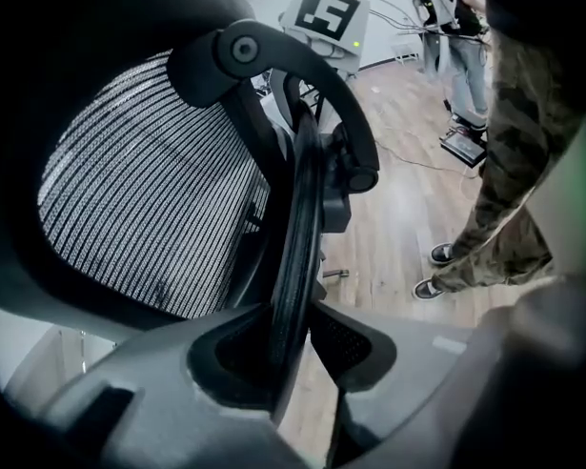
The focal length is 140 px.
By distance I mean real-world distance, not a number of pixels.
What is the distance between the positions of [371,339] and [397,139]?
1.59 meters

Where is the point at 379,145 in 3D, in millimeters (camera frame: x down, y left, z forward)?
(-814, -795, 1079)

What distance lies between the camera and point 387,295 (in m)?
0.71

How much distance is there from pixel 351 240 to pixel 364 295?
367 millimetres

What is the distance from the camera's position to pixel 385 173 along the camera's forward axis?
0.97 metres

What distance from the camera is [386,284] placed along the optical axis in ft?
2.41

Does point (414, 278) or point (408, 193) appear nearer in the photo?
point (414, 278)

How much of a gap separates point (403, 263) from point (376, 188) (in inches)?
22.77

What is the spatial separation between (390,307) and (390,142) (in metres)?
1.33

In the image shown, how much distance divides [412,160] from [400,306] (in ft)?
3.47

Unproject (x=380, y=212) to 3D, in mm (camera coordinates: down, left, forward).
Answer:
(-154, -605, 902)

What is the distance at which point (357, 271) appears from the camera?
2.819ft

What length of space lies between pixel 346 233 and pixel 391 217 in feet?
1.06

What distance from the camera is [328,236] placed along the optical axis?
106.5 centimetres

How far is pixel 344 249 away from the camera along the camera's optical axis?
37.87 inches

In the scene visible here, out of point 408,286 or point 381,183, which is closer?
point 408,286

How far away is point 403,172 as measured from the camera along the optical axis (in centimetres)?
88.7

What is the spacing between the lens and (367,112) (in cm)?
131.8

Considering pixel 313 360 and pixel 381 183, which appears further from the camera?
pixel 381 183

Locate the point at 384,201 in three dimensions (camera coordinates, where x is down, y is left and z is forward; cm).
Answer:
(-23.3, -64.9, 91.2)

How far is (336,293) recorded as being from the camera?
0.88 metres
